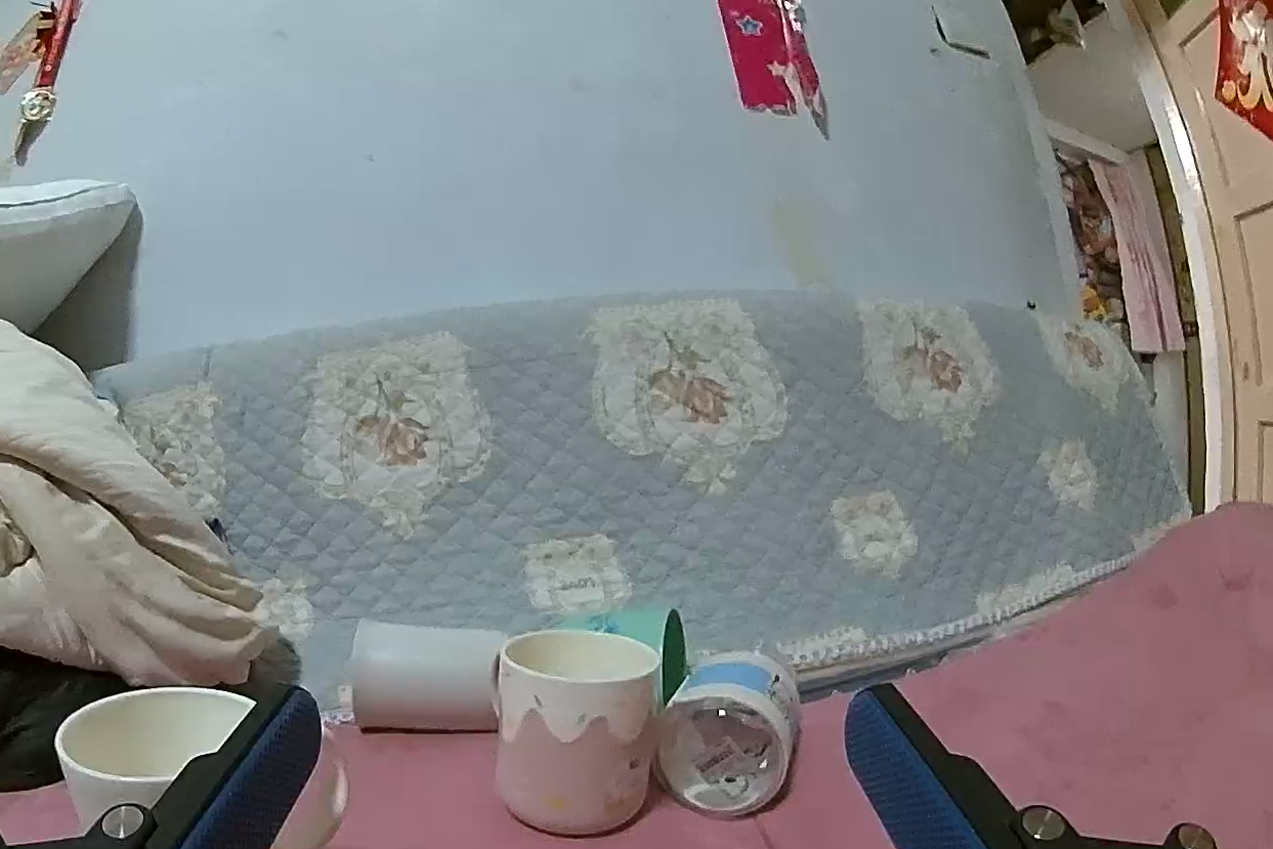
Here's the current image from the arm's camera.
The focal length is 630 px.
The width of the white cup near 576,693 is 0.077 metres.
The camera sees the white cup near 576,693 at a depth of 0.280 metres.
